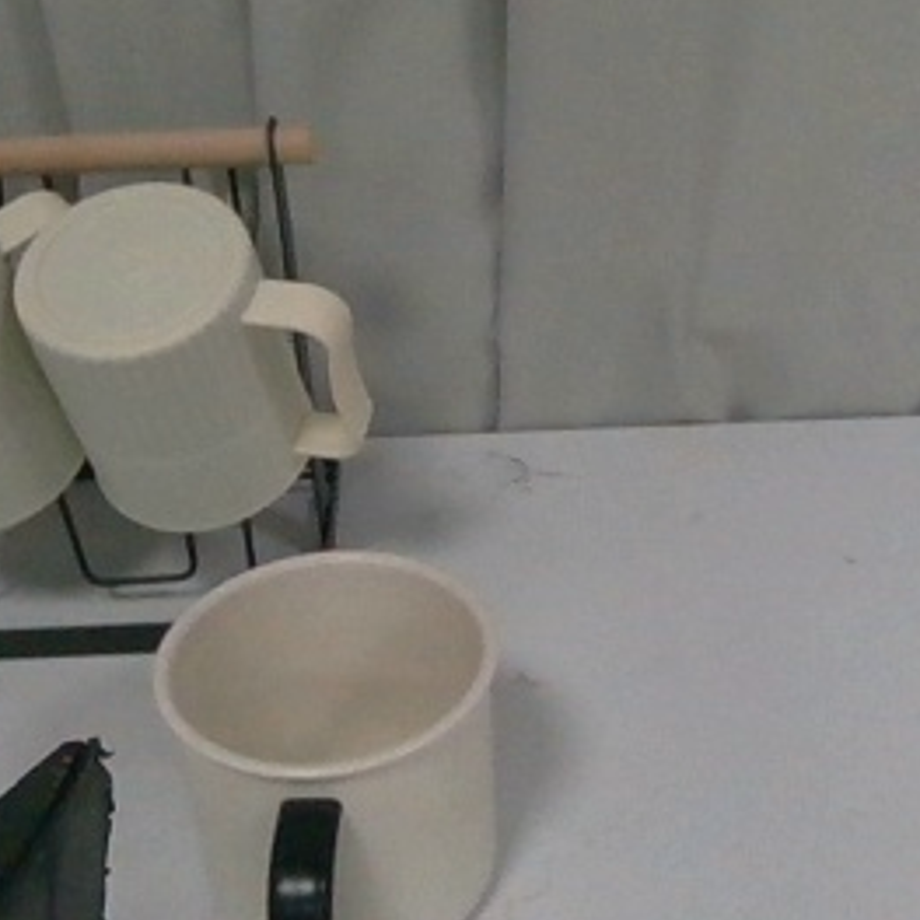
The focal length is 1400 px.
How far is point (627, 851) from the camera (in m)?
0.429
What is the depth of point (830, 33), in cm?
52.6
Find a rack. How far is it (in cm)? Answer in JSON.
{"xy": [253, 159], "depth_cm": 47.8}
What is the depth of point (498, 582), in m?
0.548
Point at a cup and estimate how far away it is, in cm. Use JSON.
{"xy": [323, 683], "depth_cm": 44.7}
